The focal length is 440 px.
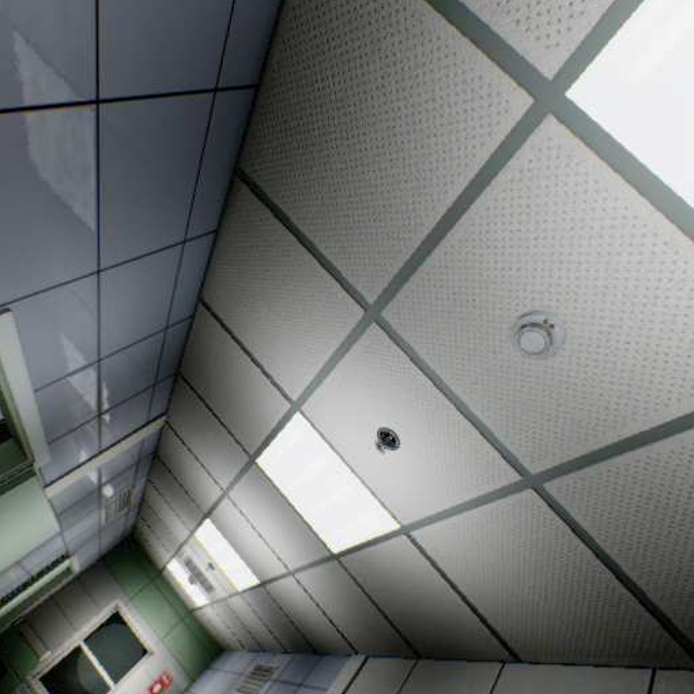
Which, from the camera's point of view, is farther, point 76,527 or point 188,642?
point 188,642

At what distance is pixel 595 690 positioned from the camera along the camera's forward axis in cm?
204

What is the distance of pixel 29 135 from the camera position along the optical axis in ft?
4.31

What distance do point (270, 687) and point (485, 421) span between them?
4959 millimetres

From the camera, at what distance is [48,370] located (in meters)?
2.26

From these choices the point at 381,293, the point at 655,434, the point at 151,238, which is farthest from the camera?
the point at 151,238

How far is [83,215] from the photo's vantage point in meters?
1.69

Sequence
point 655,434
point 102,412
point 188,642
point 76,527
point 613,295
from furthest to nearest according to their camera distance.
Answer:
point 188,642
point 76,527
point 102,412
point 655,434
point 613,295

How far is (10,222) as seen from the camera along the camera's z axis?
4.82ft

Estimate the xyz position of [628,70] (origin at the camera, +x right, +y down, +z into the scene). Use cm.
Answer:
(69, -68, 119)

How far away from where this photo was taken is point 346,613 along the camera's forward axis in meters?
3.68

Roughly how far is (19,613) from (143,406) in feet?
19.8

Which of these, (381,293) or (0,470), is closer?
(381,293)

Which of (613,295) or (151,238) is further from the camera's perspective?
(151,238)

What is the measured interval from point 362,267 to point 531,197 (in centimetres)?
73

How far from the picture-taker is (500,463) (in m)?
1.96

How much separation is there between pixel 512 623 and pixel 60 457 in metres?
3.34

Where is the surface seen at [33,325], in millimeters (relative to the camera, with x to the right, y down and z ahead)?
(-1458, -94, 1923)

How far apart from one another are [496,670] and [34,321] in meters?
3.21

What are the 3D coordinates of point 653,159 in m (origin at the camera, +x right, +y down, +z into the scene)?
(0.79, -0.48, 1.23)

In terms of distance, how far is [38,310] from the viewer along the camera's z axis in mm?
1881

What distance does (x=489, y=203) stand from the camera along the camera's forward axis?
1521mm

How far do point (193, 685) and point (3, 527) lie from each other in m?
6.69
